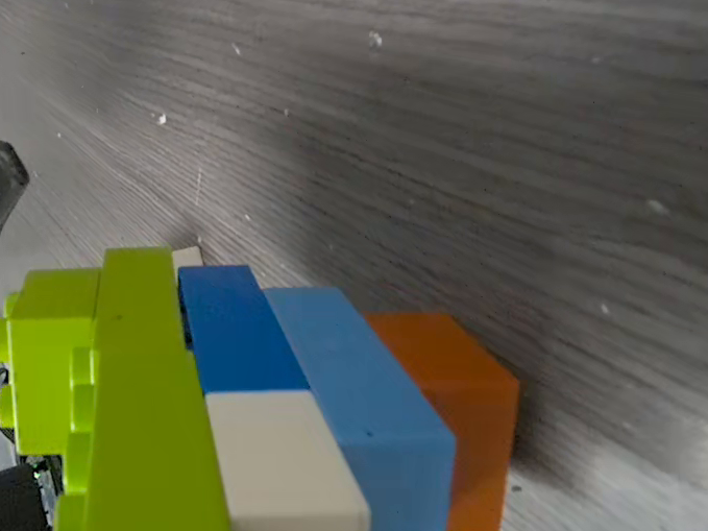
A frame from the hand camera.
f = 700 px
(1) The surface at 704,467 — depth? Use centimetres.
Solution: 13.1
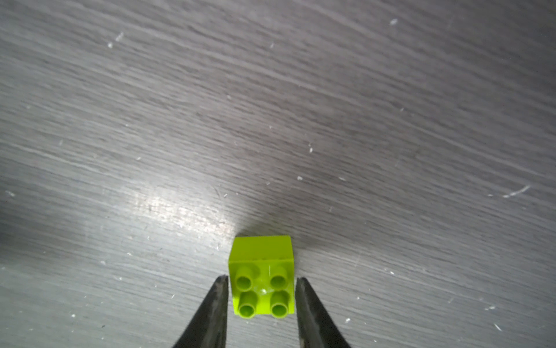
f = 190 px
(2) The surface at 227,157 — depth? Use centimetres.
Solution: 9.8
